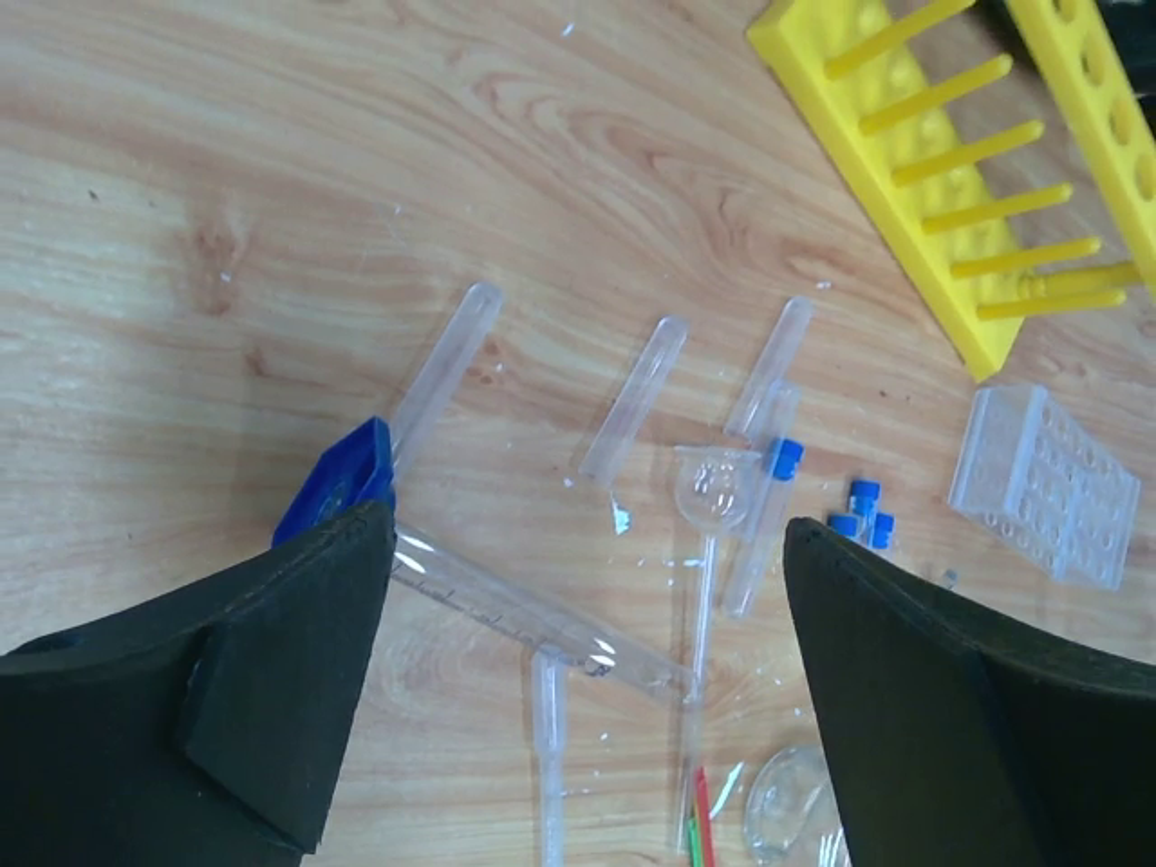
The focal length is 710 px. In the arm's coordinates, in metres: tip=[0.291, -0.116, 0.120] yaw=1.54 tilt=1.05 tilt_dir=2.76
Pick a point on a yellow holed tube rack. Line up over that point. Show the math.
Yellow holed tube rack: at (840, 58)
Where the gripper would land: (426, 511)
Error right in the picture ≈ 0.172 m
Error up in the picture ≈ 0.207 m
Picture right, in the arm's axes = (cos(yaw), sin(yaw)) = (cos(1.54), sin(1.54)) = (0.031, 1.000)
Picture up, in the arm's axes = (-sin(yaw), cos(yaw)) = (-1.000, 0.031)
Move = error right · picture right + error up · picture up = 0.172 · (0.031, 1.000) + 0.207 · (-1.000, 0.031) = (-0.202, 0.178) m
Goal = tip + move = (0.291, -0.116) + (-0.202, 0.178) = (0.089, 0.062) m
Length of the move = √((-0.202)² + 0.178²) = 0.269 m
Lined up before the move (within 0.02 m)? 0.269 ≥ 0.02, so no
